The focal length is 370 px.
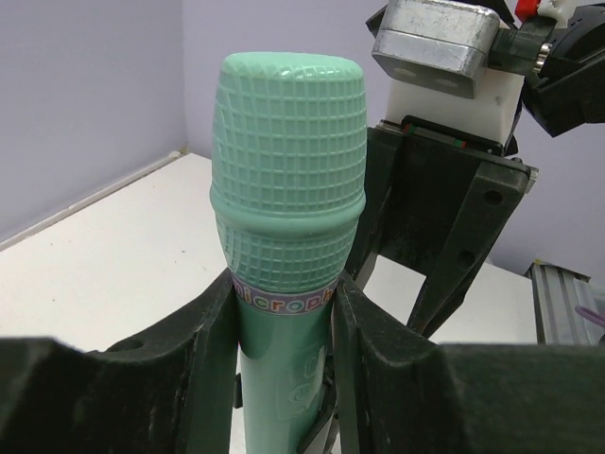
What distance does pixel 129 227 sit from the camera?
57.2cm

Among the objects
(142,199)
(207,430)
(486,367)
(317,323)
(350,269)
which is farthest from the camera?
(142,199)

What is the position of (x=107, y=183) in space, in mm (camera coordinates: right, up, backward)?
(-353, 87, -656)

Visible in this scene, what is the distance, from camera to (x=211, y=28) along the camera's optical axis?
673 millimetres

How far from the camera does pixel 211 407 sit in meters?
0.086

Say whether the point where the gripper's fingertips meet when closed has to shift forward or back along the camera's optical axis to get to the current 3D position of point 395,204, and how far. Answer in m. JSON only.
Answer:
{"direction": "forward", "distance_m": 0.059}

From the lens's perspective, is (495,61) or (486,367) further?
(495,61)

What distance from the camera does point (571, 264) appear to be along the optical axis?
0.639 meters

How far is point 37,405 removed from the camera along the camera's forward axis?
0.035 metres

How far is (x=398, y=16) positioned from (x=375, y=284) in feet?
1.486

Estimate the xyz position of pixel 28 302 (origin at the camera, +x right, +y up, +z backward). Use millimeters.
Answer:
(-330, -84, -437)

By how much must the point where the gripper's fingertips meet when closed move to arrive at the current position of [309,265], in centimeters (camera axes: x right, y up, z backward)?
(0.8, 1.0, 5.2)

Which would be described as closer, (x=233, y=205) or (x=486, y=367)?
(x=486, y=367)

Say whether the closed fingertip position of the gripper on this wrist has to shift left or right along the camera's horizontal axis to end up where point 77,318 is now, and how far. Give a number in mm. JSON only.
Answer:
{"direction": "left", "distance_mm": 260}

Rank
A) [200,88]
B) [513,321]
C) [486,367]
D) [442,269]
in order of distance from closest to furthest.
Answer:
[486,367] < [442,269] < [513,321] < [200,88]

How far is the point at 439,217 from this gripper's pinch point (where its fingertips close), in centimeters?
9.5

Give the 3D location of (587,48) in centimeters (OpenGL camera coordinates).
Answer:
(15.1, 9.7, -19.6)

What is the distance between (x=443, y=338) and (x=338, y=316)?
0.439 m

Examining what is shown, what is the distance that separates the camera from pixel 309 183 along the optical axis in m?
0.082

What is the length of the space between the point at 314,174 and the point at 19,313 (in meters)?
0.487

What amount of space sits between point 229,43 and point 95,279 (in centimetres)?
47.1

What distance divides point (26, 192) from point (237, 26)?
0.435 meters

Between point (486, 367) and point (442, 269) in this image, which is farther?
point (442, 269)

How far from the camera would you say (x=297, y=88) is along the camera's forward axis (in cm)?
7.4

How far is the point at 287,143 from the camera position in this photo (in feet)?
0.254

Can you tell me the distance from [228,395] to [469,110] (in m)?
0.154

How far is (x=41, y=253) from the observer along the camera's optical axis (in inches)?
19.68
